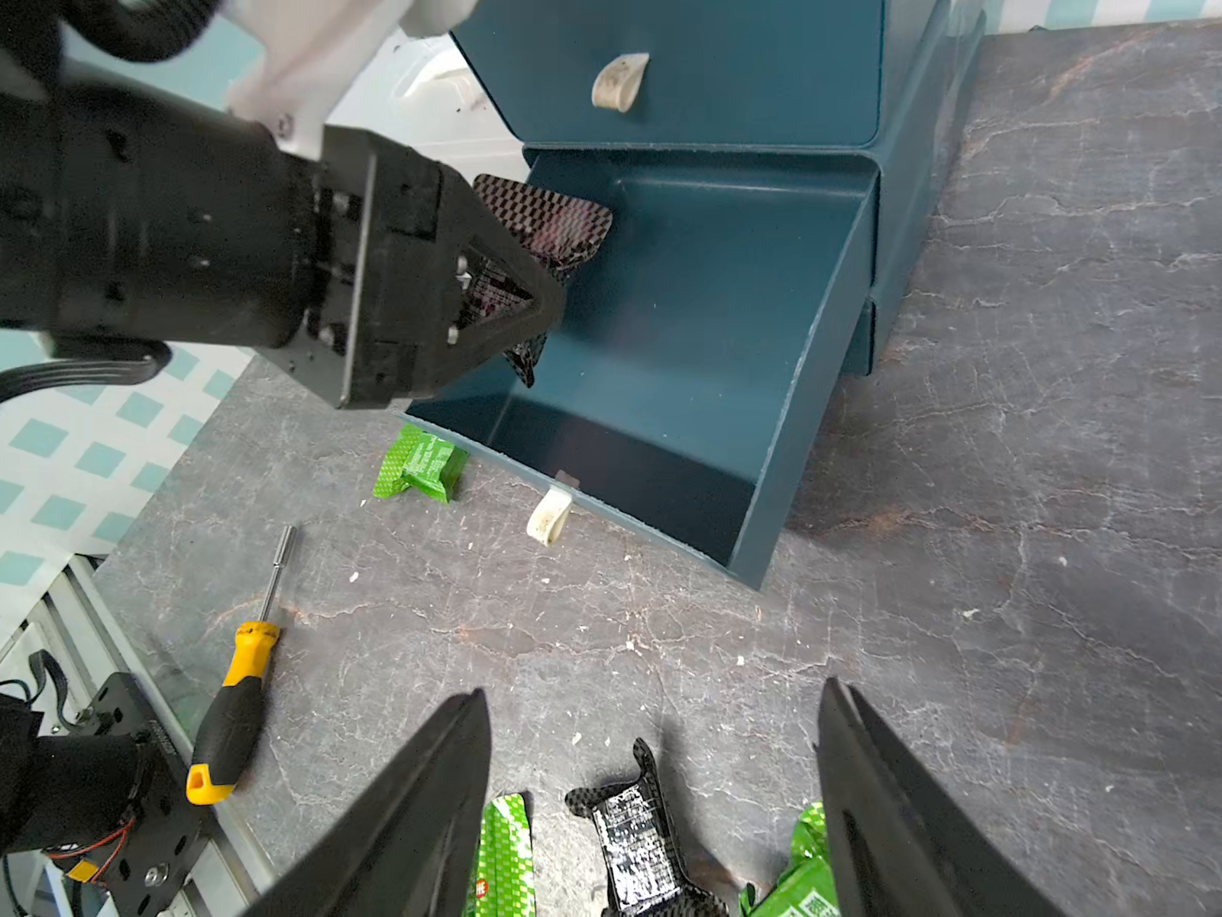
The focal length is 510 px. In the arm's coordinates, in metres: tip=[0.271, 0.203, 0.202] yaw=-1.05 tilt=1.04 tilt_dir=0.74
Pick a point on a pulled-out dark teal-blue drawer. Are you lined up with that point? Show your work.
Pulled-out dark teal-blue drawer: at (693, 354)
Going straight down, the gripper lands at: (785, 757)
Offset right in the image ≈ -0.014 m
Offset up in the image ≈ 0.171 m
Image right, in the arm's axes = (cos(yaw), sin(yaw)) = (cos(-1.05), sin(-1.05)) = (0.498, -0.867)
Image up, in the arm's axes = (-sin(yaw), cos(yaw)) = (0.867, 0.498)
Move = offset right × image right + offset up × image up = -0.014 × (0.498, -0.867) + 0.171 × (0.867, 0.498) = (0.141, 0.097) m
Goal = tip + move = (0.271, 0.203) + (0.141, 0.097) = (0.412, 0.300) m
Distance to move = √(0.141² + 0.097²) = 0.171 m
Lined up (within 0.02 m)? 0.171 ≥ 0.02, so no
